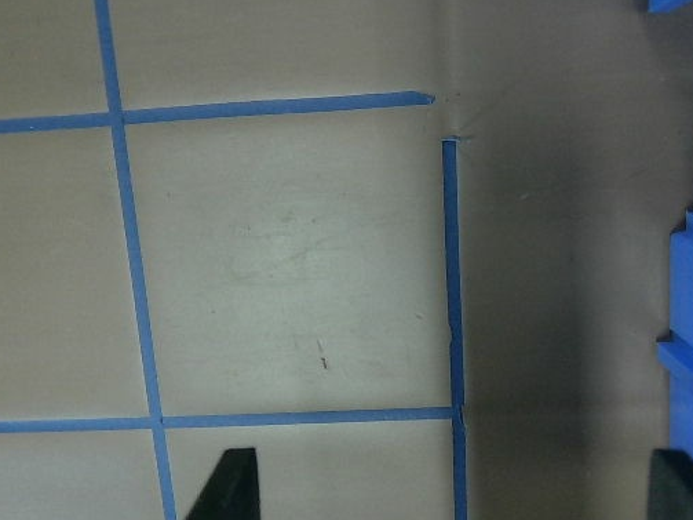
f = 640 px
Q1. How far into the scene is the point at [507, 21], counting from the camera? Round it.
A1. 17 inches

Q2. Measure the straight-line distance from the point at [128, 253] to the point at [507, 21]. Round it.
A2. 13 inches

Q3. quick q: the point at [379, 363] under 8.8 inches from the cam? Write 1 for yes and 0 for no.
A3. 0

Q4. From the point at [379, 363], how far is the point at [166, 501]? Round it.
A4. 8 inches

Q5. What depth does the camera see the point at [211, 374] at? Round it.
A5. 20 inches

